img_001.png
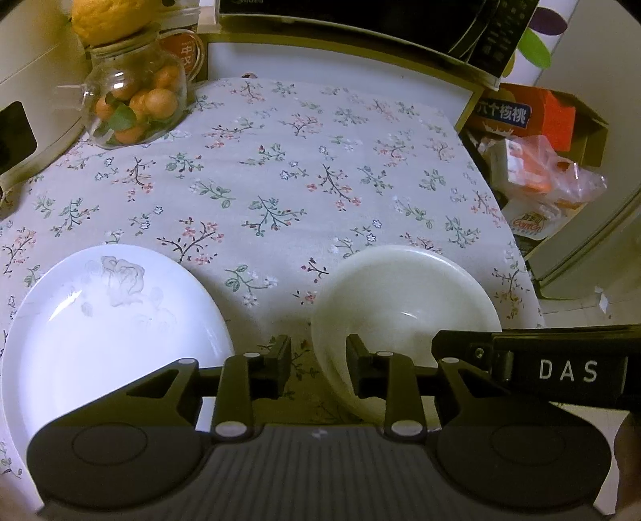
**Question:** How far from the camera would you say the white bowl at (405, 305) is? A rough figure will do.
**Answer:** approx. 196mm

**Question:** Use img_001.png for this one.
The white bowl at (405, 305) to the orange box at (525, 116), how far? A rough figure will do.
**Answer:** approx. 591mm

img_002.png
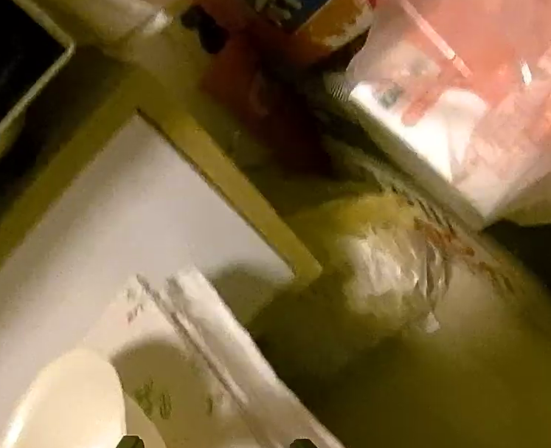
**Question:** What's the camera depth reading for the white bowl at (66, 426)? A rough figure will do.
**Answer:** approx. 174mm

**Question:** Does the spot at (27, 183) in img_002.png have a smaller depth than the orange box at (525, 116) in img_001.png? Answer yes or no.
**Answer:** yes

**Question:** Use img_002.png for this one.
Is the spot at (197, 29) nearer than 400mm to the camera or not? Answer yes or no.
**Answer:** no

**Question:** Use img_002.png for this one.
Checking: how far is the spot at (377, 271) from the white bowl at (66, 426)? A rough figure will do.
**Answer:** approx. 367mm

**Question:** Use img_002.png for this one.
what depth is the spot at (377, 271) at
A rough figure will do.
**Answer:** approx. 499mm

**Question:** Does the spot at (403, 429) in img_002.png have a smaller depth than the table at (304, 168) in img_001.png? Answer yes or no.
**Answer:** no

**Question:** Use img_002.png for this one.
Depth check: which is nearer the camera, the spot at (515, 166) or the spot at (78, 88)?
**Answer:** the spot at (515, 166)

